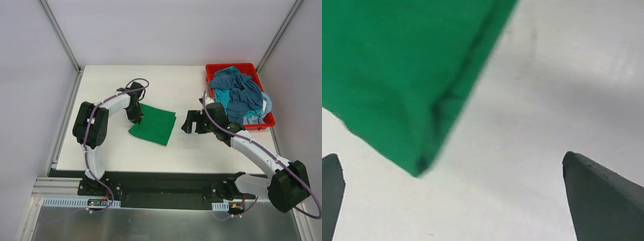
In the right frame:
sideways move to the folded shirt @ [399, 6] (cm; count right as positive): -3.8
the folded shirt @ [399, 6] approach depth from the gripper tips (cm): 14.9
